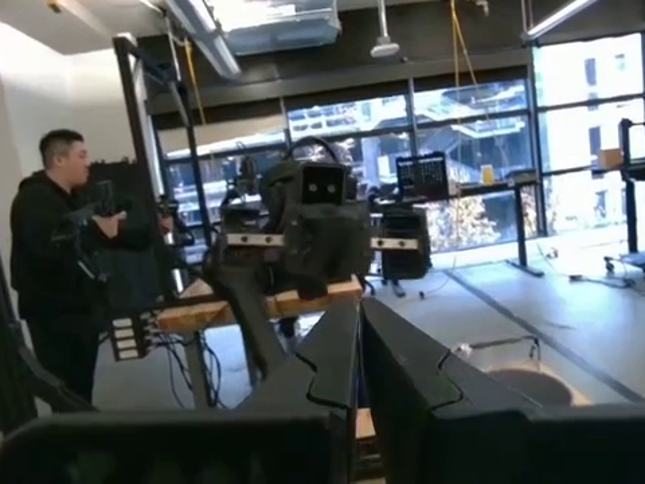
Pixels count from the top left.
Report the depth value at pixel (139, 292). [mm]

It's roughly 1777 mm from the lens.

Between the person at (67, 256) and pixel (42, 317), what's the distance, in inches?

That's roughly 11.4 in.

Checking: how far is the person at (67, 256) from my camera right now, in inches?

The person at (67, 256) sits about 66.2 in away.

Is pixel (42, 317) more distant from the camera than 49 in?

yep

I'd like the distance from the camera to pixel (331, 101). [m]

Roughly 4.695 m from the viewpoint.

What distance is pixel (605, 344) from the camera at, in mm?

Somewhere near 2688 mm.

